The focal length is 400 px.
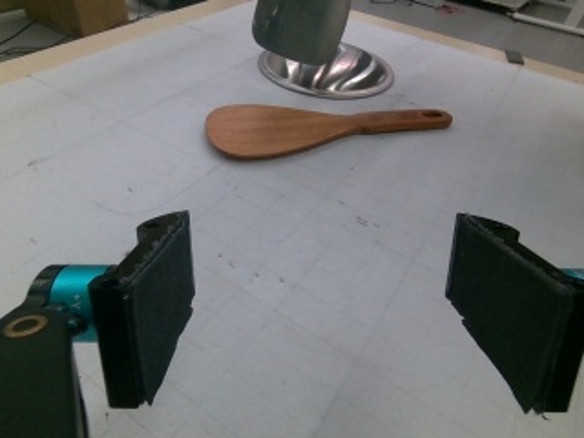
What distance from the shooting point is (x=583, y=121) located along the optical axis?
1.335ft

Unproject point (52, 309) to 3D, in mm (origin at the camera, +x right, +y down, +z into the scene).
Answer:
(-44, 17, 72)

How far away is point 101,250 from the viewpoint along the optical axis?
22.5cm

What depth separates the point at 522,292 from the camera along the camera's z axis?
0.077 metres

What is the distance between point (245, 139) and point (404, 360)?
0.640 ft

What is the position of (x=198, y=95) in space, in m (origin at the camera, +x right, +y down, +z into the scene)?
(-0.088, -0.115, 0.366)

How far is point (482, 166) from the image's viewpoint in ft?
1.074

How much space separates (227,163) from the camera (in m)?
0.296

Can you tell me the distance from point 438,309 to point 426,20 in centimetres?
296.8

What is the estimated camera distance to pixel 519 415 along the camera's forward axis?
0.596 ft

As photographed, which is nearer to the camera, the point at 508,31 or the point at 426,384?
the point at 426,384

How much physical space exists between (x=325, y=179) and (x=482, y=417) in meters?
0.175

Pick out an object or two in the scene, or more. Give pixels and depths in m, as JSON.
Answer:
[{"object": "paddle", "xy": [289, 128], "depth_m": 0.326}]

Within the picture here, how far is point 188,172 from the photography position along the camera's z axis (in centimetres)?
28.4

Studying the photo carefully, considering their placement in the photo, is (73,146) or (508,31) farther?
(508,31)

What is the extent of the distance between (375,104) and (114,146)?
241 mm

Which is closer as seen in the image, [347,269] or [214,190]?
[347,269]

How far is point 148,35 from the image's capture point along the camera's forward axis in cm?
46.0
